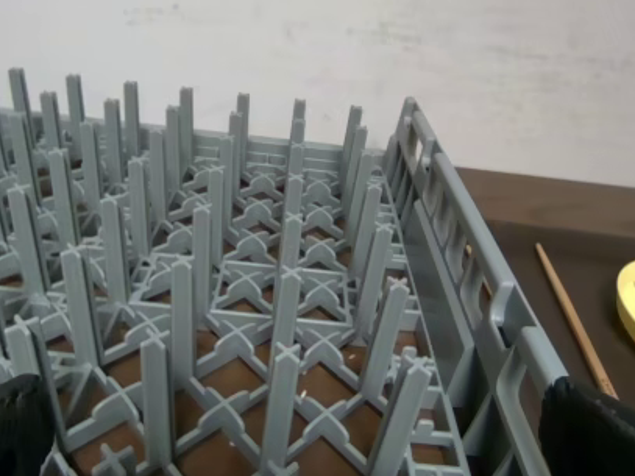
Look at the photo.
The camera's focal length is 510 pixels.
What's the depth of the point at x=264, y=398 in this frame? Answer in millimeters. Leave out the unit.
284
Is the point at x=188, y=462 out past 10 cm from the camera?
yep
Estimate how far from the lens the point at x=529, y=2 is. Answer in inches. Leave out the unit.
20.9
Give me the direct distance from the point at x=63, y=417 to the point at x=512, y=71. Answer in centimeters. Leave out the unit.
54.3
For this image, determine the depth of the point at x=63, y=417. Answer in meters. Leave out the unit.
0.253
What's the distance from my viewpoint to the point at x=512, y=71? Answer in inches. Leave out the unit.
22.4
